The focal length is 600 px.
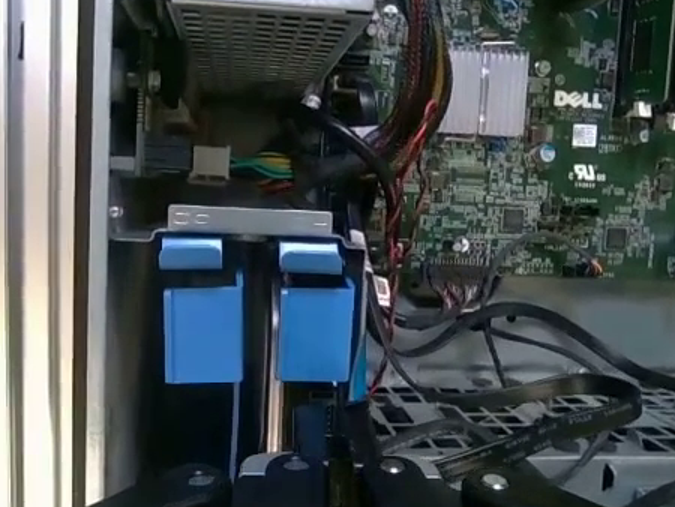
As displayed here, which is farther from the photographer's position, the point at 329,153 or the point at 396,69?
the point at 396,69

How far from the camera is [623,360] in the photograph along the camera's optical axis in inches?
13.03

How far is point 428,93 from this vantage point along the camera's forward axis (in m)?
0.235

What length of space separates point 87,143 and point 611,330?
1.009 ft

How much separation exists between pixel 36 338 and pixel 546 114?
0.941 ft

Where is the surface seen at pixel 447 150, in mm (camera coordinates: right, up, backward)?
(55, 52, -306)

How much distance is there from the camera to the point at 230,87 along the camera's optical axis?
0.837 feet

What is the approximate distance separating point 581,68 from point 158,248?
25.4 cm

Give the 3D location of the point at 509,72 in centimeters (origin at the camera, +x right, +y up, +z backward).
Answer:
(8.4, 8.9, -29.9)

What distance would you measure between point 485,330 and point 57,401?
0.735ft

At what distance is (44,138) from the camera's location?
28.6 centimetres

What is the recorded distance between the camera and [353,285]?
16.6 centimetres

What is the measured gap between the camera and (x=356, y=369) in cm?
17.4

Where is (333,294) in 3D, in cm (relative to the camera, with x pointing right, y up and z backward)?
(-0.1, -1.1, -16.3)

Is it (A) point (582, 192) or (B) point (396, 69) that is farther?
(A) point (582, 192)

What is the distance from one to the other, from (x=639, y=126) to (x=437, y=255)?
4.95 inches

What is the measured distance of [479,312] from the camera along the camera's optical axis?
0.315 meters

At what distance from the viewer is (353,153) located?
0.791ft

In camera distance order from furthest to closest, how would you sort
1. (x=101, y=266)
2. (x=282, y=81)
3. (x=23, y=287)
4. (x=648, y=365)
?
(x=648, y=365)
(x=23, y=287)
(x=282, y=81)
(x=101, y=266)

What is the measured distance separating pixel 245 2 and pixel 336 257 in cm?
6.8

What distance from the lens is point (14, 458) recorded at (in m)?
0.295

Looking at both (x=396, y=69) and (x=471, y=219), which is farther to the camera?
(x=471, y=219)

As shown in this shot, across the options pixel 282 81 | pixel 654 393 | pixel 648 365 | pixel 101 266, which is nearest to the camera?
pixel 101 266
